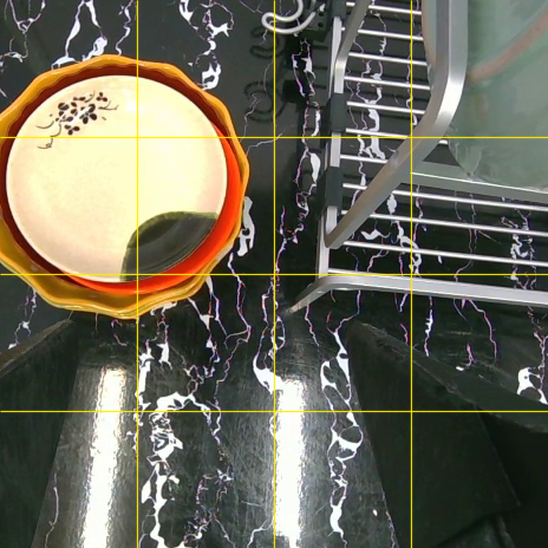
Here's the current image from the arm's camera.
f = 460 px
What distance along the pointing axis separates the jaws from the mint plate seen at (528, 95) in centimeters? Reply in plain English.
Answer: Only counting the approach direction, the mint plate seen at (528, 95) is forward of the fingertip plane by 5 cm.
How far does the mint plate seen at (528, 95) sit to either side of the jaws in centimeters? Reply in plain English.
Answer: Centering the tool tip on the mint plate seen at (528, 95) calls for a sideways translation of 10 cm right.
